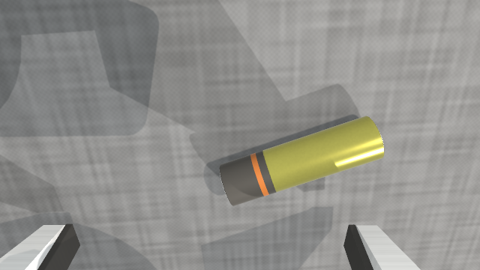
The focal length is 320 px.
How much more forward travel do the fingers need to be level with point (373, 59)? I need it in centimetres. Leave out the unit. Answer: 2.1
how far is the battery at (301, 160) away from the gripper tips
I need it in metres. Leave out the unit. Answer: 0.040
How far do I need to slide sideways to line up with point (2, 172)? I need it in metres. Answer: left: 0.070
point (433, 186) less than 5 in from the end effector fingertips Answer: Yes
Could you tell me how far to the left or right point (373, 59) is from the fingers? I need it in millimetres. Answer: right: 51
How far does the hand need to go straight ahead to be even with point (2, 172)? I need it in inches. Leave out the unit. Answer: 0.4
